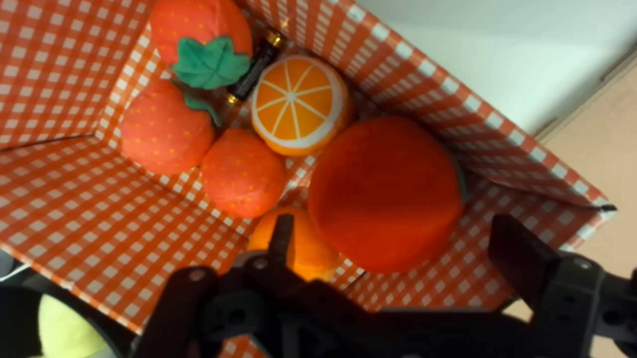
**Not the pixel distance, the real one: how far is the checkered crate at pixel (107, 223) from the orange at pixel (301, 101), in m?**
0.13 meters

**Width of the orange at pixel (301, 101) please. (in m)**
0.05 meters

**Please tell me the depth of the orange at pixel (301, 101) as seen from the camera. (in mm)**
190 millimeters

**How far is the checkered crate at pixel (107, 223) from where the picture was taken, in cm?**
21 centimeters

